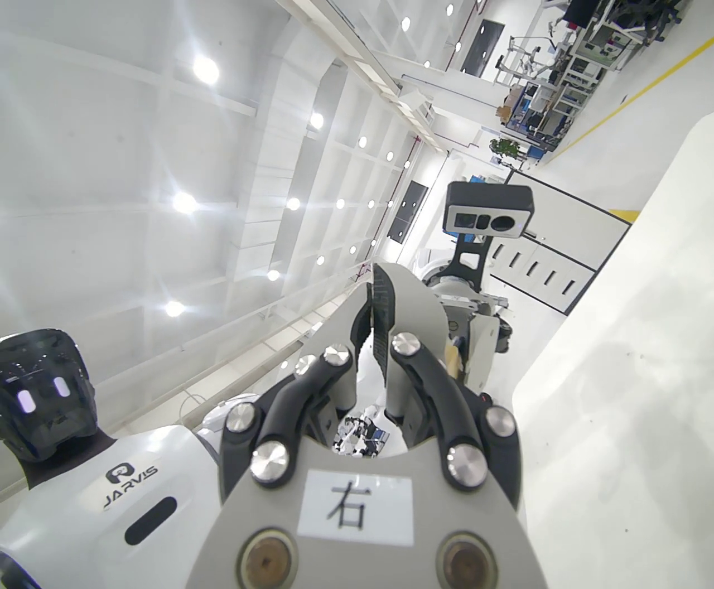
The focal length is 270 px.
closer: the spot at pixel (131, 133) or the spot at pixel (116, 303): the spot at pixel (131, 133)
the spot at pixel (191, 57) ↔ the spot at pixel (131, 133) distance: 1.0 meters
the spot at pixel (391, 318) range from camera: 0.1 meters
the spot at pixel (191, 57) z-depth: 2.6 meters
